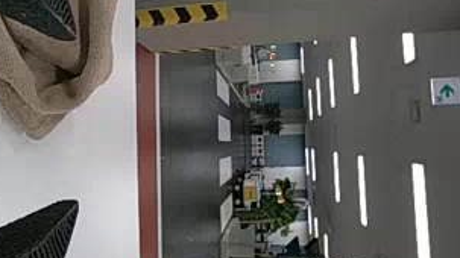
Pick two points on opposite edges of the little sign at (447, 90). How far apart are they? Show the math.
Physical size ~ 23.2 cm
Edge pixels: (447, 78), (447, 105)
Apparent size = 105 - 78 = 27 px
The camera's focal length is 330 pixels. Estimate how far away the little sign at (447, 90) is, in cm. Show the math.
Depth = focal length * physical size / apparent size = 330 * 23.2 / 27 = 283.6 cm
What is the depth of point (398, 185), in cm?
439.7
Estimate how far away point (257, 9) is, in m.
2.186
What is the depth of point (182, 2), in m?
2.277
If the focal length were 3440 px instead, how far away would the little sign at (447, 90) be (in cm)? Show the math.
Depth = focal length * physical size / apparent size = 3440 * 23.2 / 27 = 2955.9 cm
